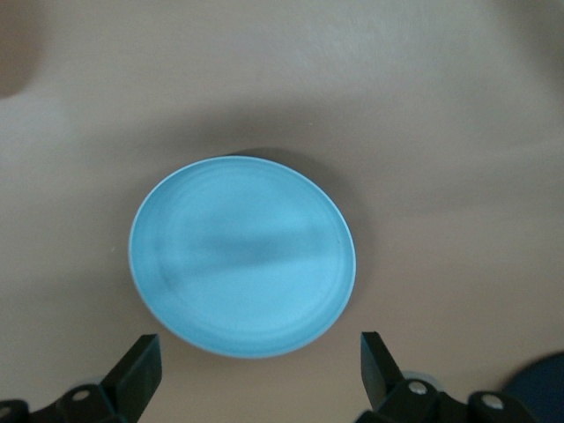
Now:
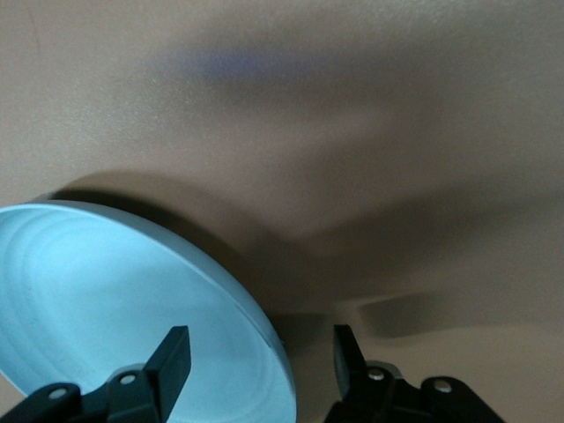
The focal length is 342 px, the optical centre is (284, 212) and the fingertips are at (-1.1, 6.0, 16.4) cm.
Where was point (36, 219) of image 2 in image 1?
[223, 167]
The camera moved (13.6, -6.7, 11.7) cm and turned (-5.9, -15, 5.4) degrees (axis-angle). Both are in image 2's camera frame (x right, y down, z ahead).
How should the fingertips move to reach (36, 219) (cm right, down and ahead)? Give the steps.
Same point in image 1: (223, 167)
Lens distortion: small
Without the rotation = (223, 167) rotated by (5.9, 15, -5.4) degrees = (307, 133)
Disparity in x = 307 - 36 = 271 px
Pixels from centre = 307 - 284 = 23 px
Depth = (focal length * move right - pixels from centre * move ahead) / disparity = (342 * 13.6 - 23 * 11.7) / 271 = (4651.2 - 269.1) / 271 = 4382.1 / 271 = 16.2 cm
Right of the camera ~ -11.9 cm
Down from the camera ~ 0.3 cm
Offset = (right, down, depth) - fingertips = (-11.9, 0.3, 16.2) - (-1.1, 6.0, 16.4) = (-10.8, -5.7, -0.2) cm
Between the fingers? no
